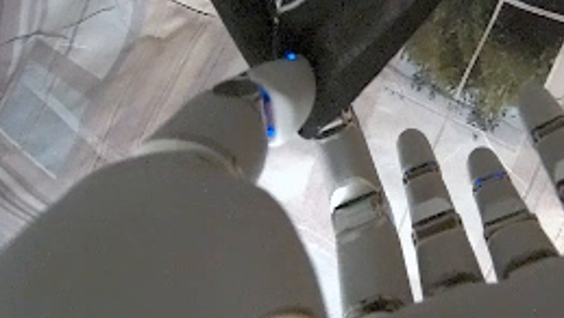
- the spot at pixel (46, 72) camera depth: 0.80 m
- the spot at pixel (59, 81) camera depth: 0.78 m
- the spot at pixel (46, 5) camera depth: 0.82 m
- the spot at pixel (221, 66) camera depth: 0.62 m
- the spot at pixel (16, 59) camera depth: 0.85 m
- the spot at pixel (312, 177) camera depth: 0.54 m
